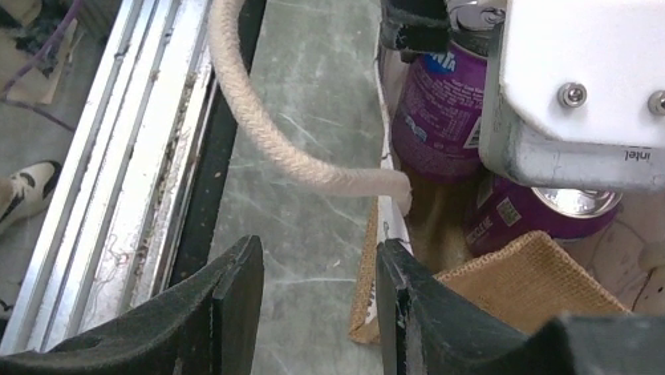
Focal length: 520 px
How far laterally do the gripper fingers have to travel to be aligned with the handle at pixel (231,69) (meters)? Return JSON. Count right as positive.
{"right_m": -0.032}
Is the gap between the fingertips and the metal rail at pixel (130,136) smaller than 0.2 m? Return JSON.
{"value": false}
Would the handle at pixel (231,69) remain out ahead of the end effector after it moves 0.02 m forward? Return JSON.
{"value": true}
